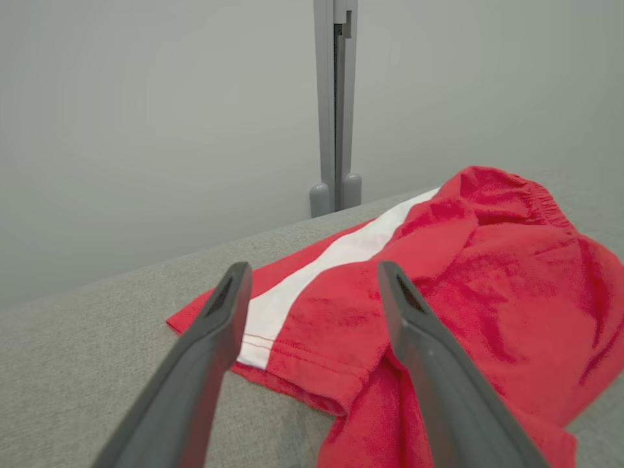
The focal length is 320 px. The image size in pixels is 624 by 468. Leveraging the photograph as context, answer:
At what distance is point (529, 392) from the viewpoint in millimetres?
144

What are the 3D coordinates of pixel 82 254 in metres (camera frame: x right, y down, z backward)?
(-0.371, 0.033, -0.514)

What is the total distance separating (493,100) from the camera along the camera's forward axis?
642mm

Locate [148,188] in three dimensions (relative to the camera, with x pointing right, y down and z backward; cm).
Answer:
(-25.0, -7.0, -49.3)

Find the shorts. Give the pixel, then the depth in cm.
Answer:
(491, 260), 19.4 cm

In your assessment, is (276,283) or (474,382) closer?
(474,382)

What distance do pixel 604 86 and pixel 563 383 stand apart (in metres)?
0.912

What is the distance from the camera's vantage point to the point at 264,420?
0.530 feet

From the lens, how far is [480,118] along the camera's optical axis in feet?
2.168

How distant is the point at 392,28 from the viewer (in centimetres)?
49.5

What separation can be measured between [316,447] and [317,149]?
1.614ft

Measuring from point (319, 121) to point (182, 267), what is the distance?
14.44 inches

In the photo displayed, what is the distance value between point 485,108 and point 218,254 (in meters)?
0.636

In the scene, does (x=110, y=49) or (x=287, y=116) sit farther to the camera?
(x=287, y=116)

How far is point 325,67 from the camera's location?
0.496m

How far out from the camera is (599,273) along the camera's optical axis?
0.187 metres

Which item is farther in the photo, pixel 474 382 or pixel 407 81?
pixel 407 81

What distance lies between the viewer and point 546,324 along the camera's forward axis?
17.0 centimetres
